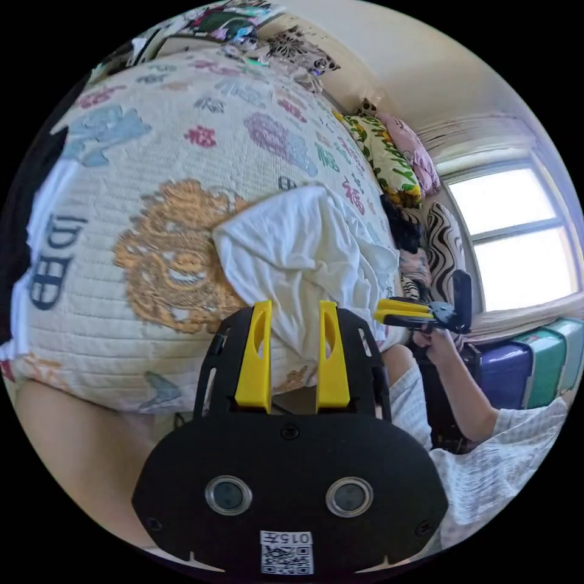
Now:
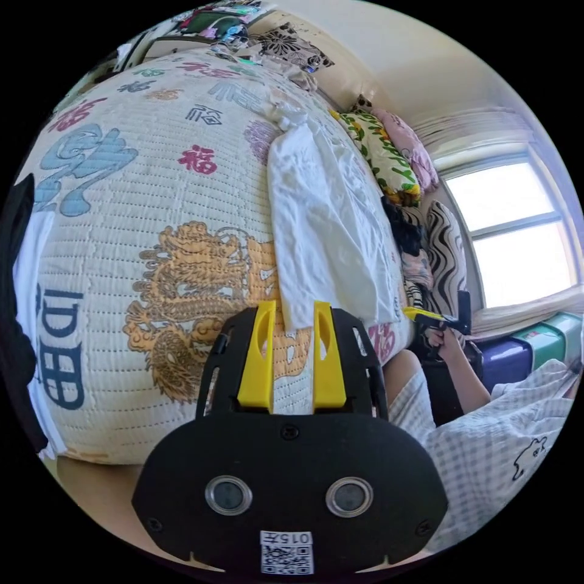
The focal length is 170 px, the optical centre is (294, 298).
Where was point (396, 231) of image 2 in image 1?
[395, 228]
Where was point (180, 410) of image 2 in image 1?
[141, 329]
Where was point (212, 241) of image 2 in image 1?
[203, 195]
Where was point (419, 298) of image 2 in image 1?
[416, 295]
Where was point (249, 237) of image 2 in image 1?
[238, 196]
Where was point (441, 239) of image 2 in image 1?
[441, 238]
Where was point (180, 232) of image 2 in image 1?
[178, 185]
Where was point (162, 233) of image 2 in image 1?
[162, 184]
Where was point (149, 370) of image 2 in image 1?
[124, 283]
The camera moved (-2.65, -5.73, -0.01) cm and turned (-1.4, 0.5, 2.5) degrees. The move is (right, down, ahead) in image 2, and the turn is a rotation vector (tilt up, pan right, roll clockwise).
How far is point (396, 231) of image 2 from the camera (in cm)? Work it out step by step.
Same point in image 1: (395, 228)
Lens distortion: too large to triangulate
Depth by eye: about 72.3 cm
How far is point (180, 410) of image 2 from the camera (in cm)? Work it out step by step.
Same point in image 1: (141, 329)
Lens distortion: too large to triangulate
Depth by eye: about 9.3 cm
